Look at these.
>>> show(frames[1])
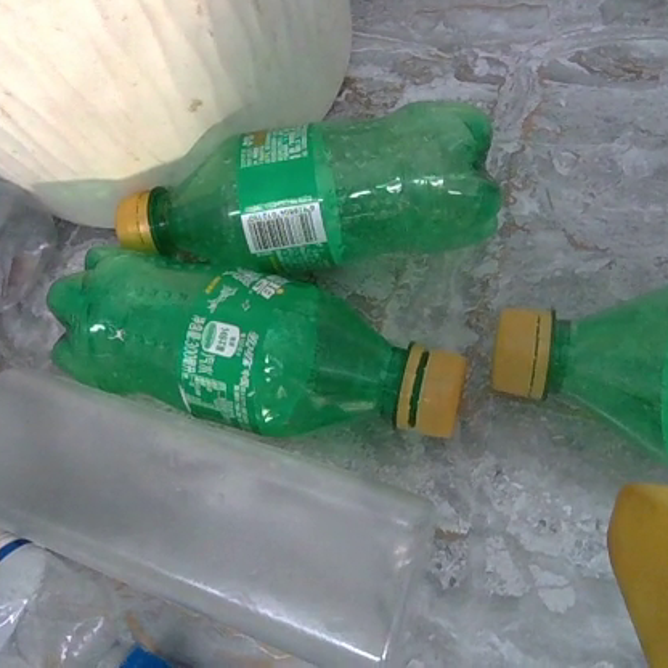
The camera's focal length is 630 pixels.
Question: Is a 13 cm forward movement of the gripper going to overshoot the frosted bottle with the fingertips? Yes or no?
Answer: yes

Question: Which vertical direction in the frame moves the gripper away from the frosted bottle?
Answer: up

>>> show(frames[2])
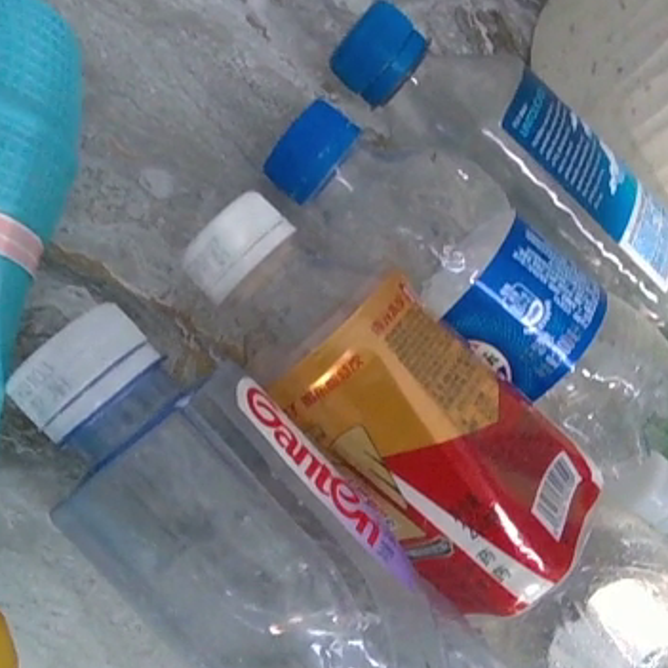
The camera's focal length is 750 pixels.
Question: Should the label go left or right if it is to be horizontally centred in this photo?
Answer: left

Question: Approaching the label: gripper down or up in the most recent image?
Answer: up

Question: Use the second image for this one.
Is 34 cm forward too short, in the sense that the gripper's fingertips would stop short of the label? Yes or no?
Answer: no

